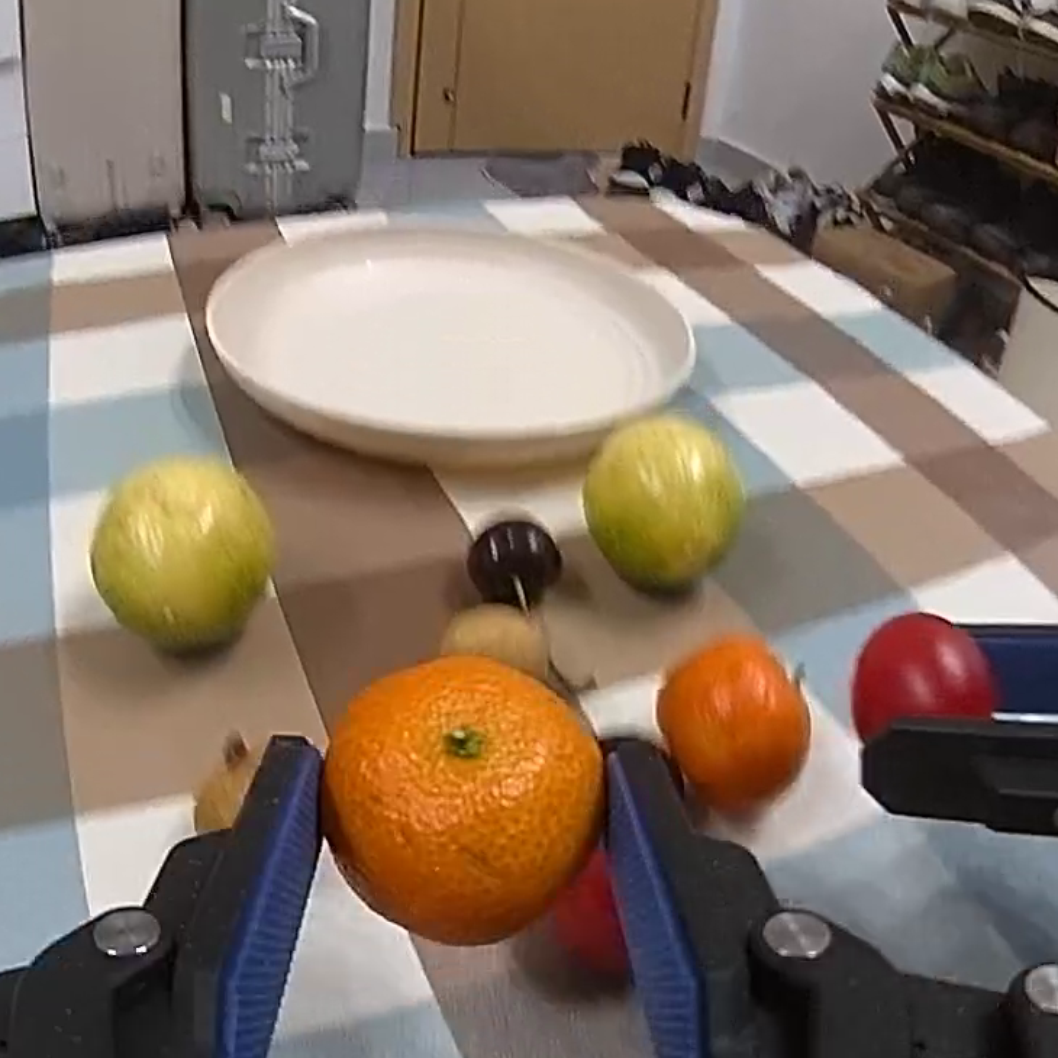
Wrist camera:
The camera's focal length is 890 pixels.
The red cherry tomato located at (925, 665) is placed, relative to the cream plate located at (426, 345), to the right in this shot.
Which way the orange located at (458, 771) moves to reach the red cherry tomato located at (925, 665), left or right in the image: right.
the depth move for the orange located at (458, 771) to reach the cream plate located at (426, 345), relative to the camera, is farther
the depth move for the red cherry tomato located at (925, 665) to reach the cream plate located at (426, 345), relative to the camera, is farther
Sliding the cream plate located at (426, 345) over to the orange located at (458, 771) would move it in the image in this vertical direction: down.
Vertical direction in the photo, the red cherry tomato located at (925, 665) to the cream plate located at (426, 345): up.
